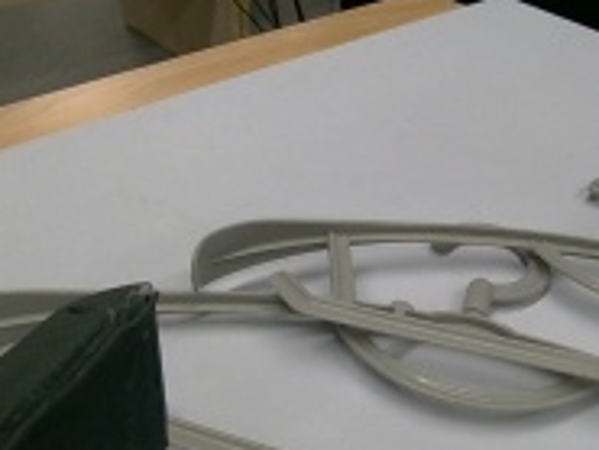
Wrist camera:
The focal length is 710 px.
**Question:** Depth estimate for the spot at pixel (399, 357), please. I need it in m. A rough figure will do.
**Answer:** It's about 0.30 m away.

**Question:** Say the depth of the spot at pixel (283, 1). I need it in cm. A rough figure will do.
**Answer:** The depth is 192 cm.

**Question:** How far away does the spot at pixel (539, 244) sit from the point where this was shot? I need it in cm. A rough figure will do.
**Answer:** The camera is 35 cm from the spot at pixel (539, 244).

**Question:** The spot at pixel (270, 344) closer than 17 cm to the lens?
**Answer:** No

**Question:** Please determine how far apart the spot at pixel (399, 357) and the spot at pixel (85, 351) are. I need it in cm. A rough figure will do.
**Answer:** Looks like 23 cm.

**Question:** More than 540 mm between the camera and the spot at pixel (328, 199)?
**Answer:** No

